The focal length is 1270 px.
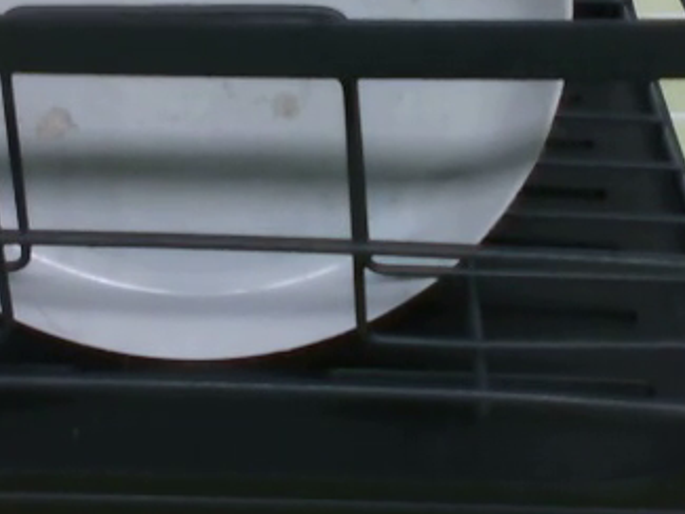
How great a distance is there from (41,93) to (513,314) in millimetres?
141

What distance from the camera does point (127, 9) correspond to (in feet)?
1.013

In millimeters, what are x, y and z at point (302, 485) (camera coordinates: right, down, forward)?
(-10, 56, 312)

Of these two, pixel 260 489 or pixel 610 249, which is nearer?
pixel 260 489

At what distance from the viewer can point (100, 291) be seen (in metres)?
0.355

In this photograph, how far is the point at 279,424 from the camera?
31.6 centimetres

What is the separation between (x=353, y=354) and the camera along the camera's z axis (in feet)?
1.152

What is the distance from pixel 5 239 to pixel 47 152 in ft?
0.226

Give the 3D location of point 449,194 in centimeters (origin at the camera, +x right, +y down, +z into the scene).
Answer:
(2.9, -1.7, 34.2)

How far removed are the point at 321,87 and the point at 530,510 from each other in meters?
0.120

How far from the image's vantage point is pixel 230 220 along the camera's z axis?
35.2 centimetres

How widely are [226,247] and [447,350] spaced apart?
0.087 meters

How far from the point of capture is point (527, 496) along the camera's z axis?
30.9 centimetres

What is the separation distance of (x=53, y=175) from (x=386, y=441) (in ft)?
0.384

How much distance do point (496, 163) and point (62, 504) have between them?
141mm

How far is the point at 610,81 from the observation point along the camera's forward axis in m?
0.244

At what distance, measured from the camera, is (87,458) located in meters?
0.316

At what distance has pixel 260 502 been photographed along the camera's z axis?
1.046 ft

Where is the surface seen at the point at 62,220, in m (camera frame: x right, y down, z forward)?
(-0.077, -0.010, 0.352)

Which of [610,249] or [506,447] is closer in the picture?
[506,447]

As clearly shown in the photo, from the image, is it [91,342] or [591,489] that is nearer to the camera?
[591,489]
